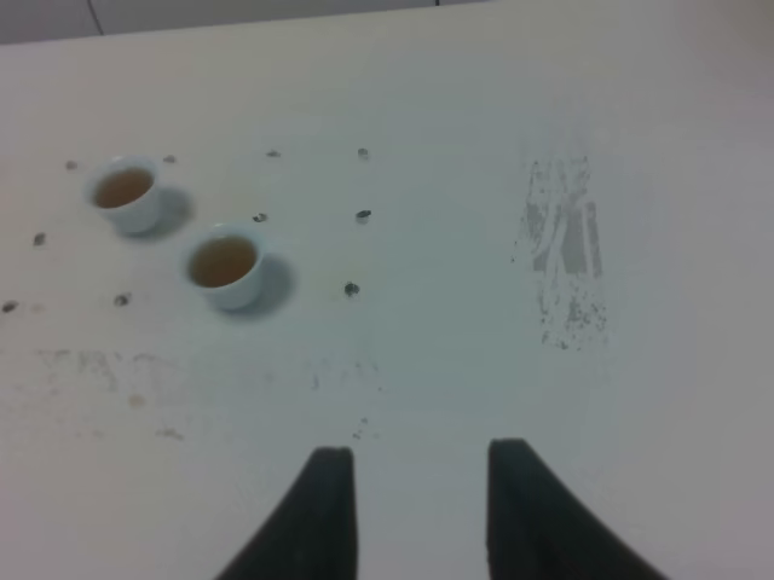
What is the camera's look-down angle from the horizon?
roughly 50 degrees
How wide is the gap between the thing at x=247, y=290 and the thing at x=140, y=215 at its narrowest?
roughly 0.073 m
